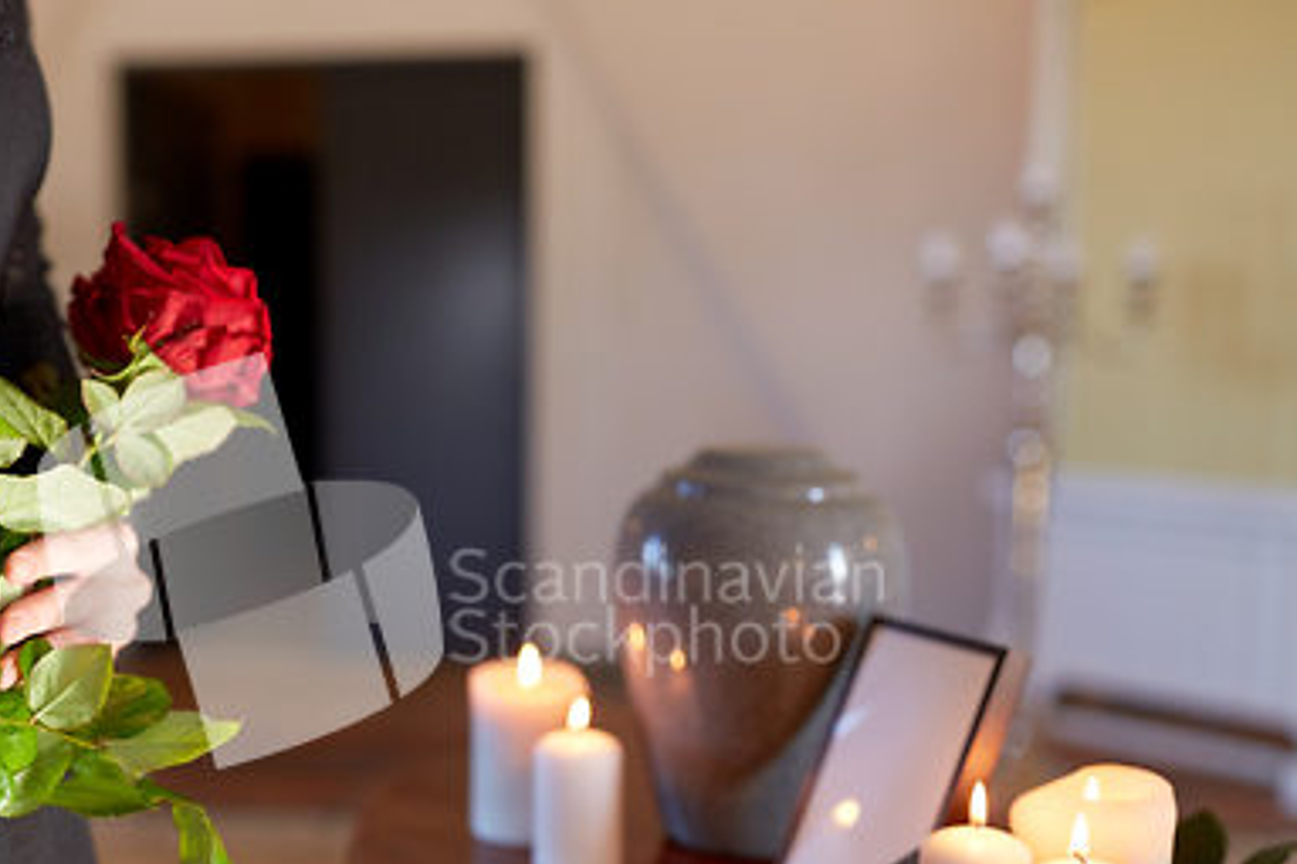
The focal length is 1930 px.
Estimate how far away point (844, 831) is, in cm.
113.5
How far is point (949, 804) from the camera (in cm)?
108.5
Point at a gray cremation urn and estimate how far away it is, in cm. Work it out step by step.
Pixel: (746, 631)
Edges: (706, 848), (780, 452)
Apparent size = sqrt((780 - 706)**2 + (848 - 452)**2) = 403 px
Physical size ~ 25.2 cm
Depth = focal length * physical size / apparent size = 1930 * 25.2 / 403 = 120.7 cm
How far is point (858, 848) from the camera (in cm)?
112.1
